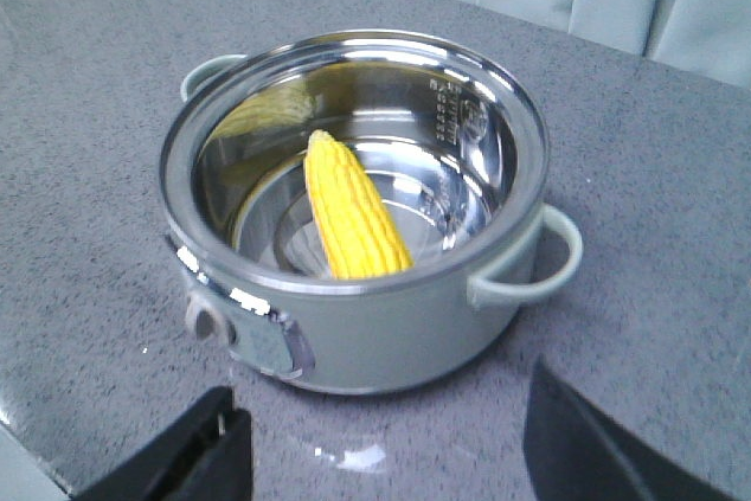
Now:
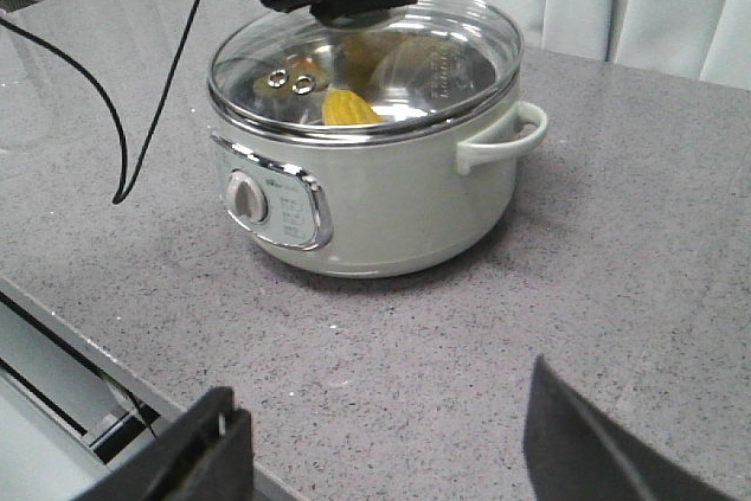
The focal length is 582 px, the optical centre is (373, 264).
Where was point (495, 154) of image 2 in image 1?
[513, 299]
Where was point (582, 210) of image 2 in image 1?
[608, 287]
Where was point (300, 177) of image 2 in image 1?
[273, 316]
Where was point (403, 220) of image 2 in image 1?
[399, 353]
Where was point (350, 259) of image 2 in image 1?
[336, 384]
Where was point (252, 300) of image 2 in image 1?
hidden
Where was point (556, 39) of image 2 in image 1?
[586, 27]
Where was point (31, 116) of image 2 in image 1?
out of view
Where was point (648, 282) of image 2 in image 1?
[682, 401]
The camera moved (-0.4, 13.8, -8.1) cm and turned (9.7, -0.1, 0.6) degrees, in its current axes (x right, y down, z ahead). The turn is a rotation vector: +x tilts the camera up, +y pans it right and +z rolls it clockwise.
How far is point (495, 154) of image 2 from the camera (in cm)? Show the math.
In image 1: (513, 299)
Lens distortion: small
With the camera's turn undone = (513, 299) rotated by (-9.7, 0.1, -0.6) degrees = (518, 398)
Shift in y = 398 - 154 = 244 px
Pixels from centre = 398 - 264 = 134 px
Depth = (focal length · move down - pixels from centre · move ahead) / shift = (582 · 13.8 - 134 · (-8.1)) / 244 = (8031.6 - (-1085.4)) / 244 = 9117 / 244 = 37.4 cm
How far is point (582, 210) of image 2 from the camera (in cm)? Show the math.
In image 1: (608, 287)
Lens distortion: small
With the camera's turn undone = (608, 287) rotated by (-9.7, 0.1, -0.6) degrees = (615, 385)
Shift in y = 385 - 210 = 175 px
Pixels from centre = 385 - 264 = 121 px
Depth = (focal length · move down - pixels from centre · move ahead) / shift = (582 · 13.8 - 121 · (-8.1)) / 175 = (8031.6 - (-980.1)) / 175 = 9011.7 / 175 = 51.5 cm
